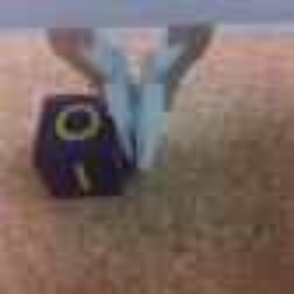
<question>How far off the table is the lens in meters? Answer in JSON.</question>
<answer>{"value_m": 0.153}</answer>
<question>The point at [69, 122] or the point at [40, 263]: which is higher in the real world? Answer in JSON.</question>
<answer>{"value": "point at [69, 122]"}</answer>
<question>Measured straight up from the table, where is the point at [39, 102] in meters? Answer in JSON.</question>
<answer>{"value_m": 0.000}</answer>
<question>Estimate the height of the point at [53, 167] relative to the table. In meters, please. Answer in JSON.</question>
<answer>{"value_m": 0.028}</answer>
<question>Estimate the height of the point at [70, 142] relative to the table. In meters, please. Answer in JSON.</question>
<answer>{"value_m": 0.037}</answer>
